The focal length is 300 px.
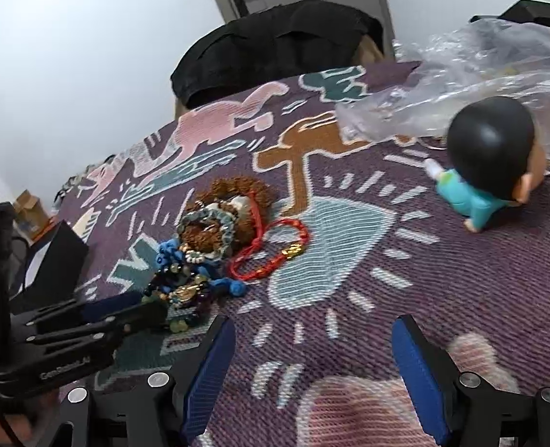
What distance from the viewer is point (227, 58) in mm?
610

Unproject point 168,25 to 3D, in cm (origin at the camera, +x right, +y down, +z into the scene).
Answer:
(-62.9, -111.1, 132.8)

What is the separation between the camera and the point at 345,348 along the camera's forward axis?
14.9 cm

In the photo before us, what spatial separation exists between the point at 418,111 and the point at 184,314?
235 millimetres

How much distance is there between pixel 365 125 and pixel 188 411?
0.814ft

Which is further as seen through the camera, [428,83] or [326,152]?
[326,152]

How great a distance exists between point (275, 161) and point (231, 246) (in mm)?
132

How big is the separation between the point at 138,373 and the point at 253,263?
125mm

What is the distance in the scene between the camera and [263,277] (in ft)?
0.693

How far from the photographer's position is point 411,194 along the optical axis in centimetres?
21.5

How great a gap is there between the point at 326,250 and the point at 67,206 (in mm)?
613

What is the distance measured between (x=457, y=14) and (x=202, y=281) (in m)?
1.166

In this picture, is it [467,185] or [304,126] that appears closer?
[467,185]

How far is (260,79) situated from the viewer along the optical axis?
635 millimetres

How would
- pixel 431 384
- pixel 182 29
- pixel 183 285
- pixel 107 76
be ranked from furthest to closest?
pixel 107 76 > pixel 182 29 > pixel 183 285 > pixel 431 384

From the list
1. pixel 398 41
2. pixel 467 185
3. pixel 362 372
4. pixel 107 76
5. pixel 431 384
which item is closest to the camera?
pixel 431 384

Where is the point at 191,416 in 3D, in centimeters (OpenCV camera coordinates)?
(-2.3, 4.9, 6.3)

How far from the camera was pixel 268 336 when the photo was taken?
17.5cm

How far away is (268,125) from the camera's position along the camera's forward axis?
1.335 ft

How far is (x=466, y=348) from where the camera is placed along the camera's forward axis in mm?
120

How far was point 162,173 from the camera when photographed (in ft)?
1.434

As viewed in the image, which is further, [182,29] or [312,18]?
[182,29]

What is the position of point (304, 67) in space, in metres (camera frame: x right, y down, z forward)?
(0.052, -0.324, 0.558)
